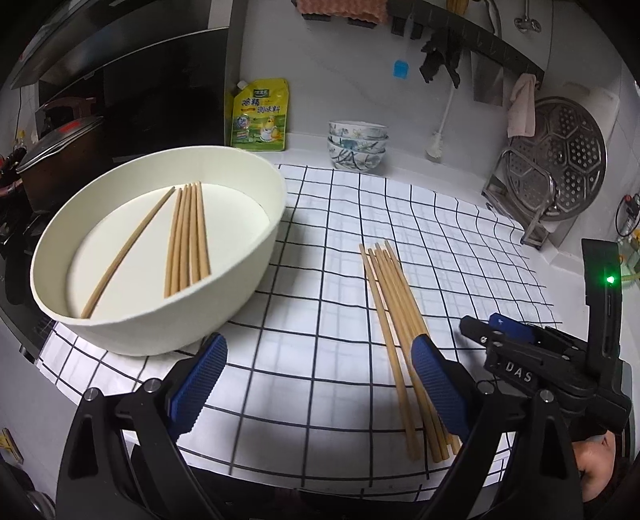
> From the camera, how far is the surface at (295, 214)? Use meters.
approximately 0.327 meters
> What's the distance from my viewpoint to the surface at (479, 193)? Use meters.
approximately 0.550 meters
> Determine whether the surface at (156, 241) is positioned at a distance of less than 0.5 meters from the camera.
yes
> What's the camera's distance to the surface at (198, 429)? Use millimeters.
approximately 129 millimeters
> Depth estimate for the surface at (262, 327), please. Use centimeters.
approximately 20.3 centimeters
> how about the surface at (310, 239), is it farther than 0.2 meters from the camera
yes
